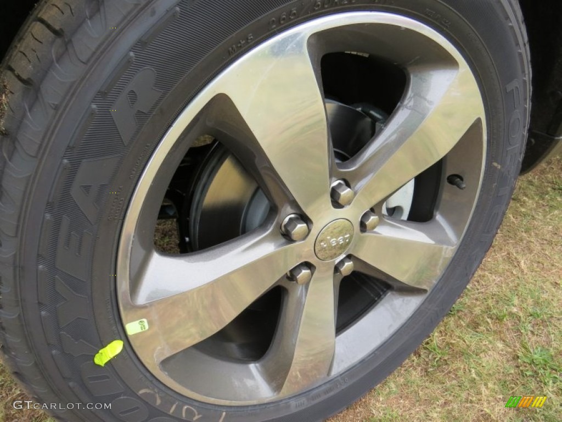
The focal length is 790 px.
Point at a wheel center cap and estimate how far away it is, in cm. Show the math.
Pixel: (333, 239)
Endpoints: (319, 257), (349, 221)
Apparent size = sqrt((349 - 319)^2 + (257 - 221)^2) = 47 px
True size: about 6.6 cm
Depth = focal length * true size / apparent size = 790 * 6.6 / 47 = 110.9 cm
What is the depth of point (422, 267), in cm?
122.9
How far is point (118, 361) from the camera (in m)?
1.001
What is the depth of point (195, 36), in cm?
87.2
